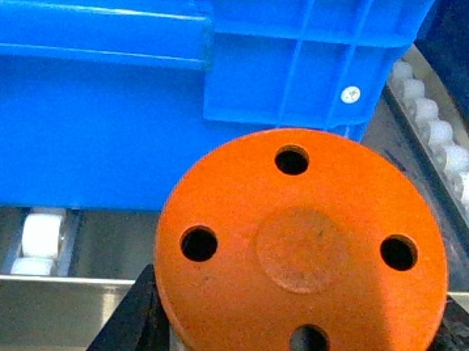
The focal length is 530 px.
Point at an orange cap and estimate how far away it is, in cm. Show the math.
Position in the image: (299, 265)
Endpoints: (156, 273), (447, 263)
Size in the image = √((447 − 156)² + (273 − 263)²) = 291 px
Actual size ≈ 4.1 cm
Distance = focal length × actual size ÷ size in the image = 530 × 4.1 ÷ 291 = 7.5 cm
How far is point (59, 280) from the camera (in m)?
0.280
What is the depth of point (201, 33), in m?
0.220
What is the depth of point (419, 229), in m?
0.075
